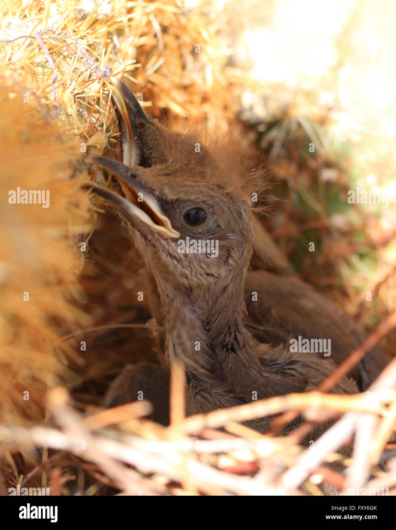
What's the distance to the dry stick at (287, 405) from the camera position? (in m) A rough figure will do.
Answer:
Its depth is about 0.23 m.
